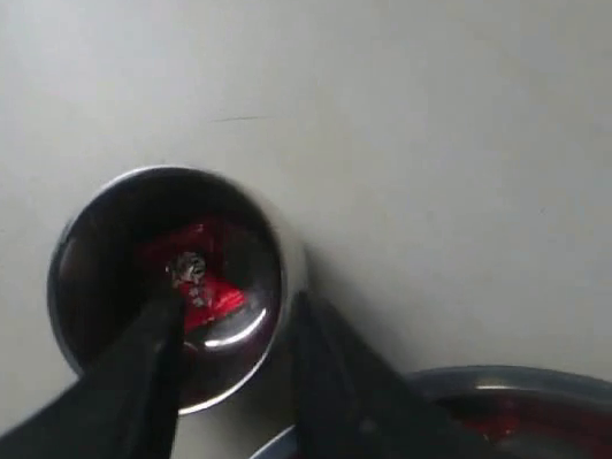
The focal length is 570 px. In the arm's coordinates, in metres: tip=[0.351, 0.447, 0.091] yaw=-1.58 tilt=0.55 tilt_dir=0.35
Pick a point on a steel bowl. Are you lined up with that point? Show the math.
Steel bowl: at (570, 406)
Where the gripper would land: (284, 307)
Gap right in the picture ≈ 0.087 m
Gap up in the picture ≈ -0.025 m
Picture right, in the arm's axes = (cos(yaw), sin(yaw)) = (cos(-1.58), sin(-1.58)) = (-0.009, -1.000)
Picture up, in the arm's axes = (-sin(yaw), cos(yaw)) = (1.000, -0.009)
Move = gap right * picture right + gap up * picture up = 0.087 * (-0.009, -1.000) + (-0.025) * (1.000, -0.009) = (-0.026, -0.087) m
Target = tip + move = (0.351, 0.447) + (-0.026, -0.087) = (0.325, 0.360) m
Length of the move = sqrt((-0.026)^2 + (-0.087)^2) = 0.091 m
Lined up (within 0.02 m)? 0.091 >= 0.02, so no
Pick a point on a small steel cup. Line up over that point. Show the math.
Small steel cup: at (97, 285)
Where the gripper would land: (284, 307)
Gap right in the picture ≈ -0.052 m
Gap up in the picture ≈ 0.008 m
Picture right, in the arm's axes = (cos(yaw), sin(yaw)) = (cos(-1.58), sin(-1.58)) = (-0.009, -1.000)
Picture up, in the arm's axes = (-sin(yaw), cos(yaw)) = (1.000, -0.009)
Move = gap right * picture right + gap up * picture up = -0.052 * (-0.009, -1.000) + 0.008 * (1.000, -0.009) = (0.008, 0.052) m
Target = tip + move = (0.351, 0.447) + (0.008, 0.052) = (0.359, 0.499) m
Length of the move = sqrt(0.008^2 + 0.052^2) = 0.053 m
Already lined up (within 0.02 m)? 0.053 >= 0.02, so no
